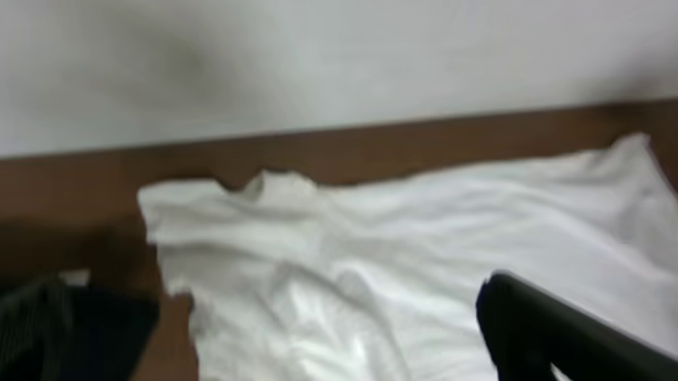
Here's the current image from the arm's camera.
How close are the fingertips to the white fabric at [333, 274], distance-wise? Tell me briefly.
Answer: Approximately 14.2 inches.
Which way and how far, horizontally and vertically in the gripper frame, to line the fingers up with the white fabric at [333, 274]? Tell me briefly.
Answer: Shift 2.3 inches right and 9.5 inches down.
